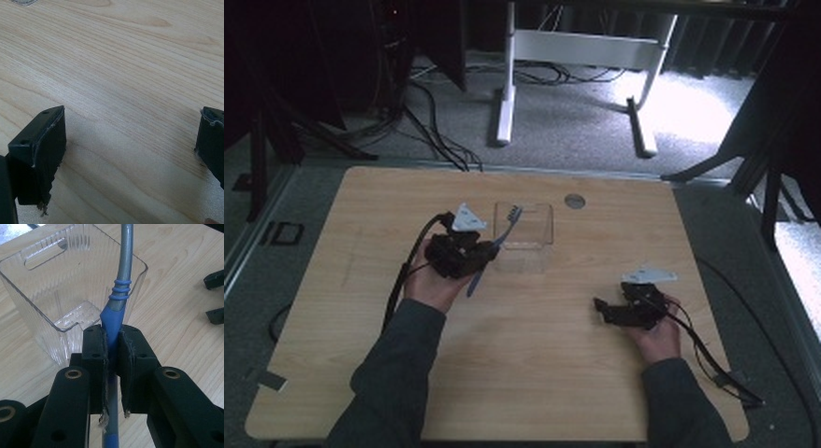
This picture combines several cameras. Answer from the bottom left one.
Q1. what depth is pixel 152,376 at
Answer in mm. Roughly is fine.
A1. 76mm.

Q2. Depth of pixel 151,251 minus depth of pixel 87,384? Answer in mm. Roughly is fine.
A2. 317mm.

Q3. How far does the camera sit from the blue-and-grey plastic toothbrush near 120,284? Answer in mm. Roughly is fine.
A3. 97mm.

